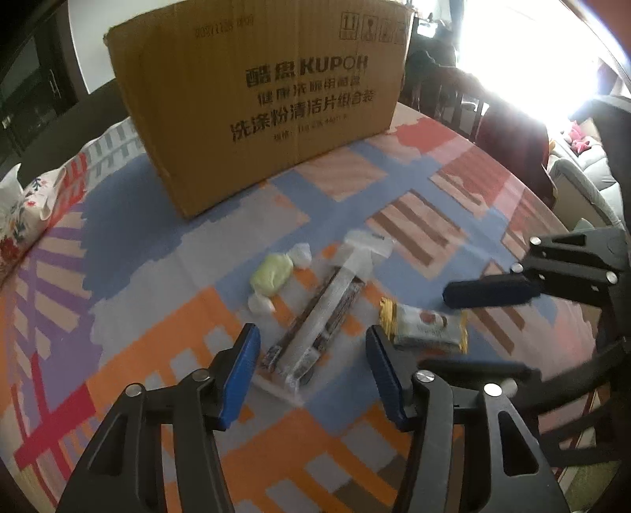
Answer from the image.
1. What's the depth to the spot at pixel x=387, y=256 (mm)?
approximately 150 mm
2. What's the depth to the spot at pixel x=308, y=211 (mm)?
approximately 169 mm
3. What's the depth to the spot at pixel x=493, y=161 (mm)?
approximately 223 mm
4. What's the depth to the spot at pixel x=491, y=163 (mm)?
approximately 219 mm
